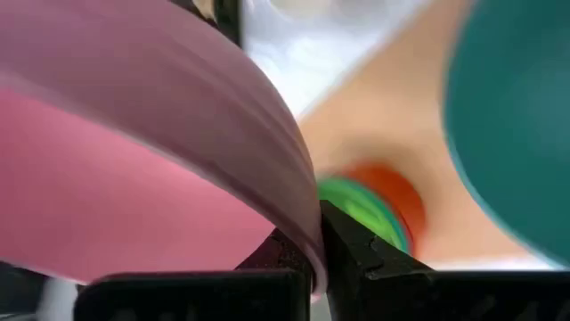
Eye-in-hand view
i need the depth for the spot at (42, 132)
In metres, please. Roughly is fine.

0.13 metres.

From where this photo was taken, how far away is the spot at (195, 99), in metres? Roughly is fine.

0.06 metres.

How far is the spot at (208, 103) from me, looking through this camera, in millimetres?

62 millimetres.

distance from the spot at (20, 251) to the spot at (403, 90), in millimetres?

257 millimetres.

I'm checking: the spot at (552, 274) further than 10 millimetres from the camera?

Yes.

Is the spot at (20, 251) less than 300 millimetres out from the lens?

Yes.

